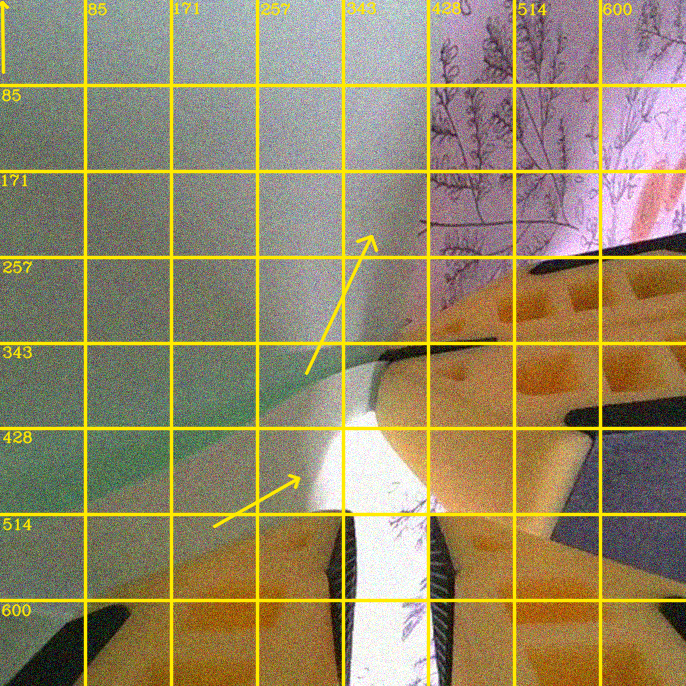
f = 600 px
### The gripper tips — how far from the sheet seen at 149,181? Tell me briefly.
Approximately 6.3 cm.

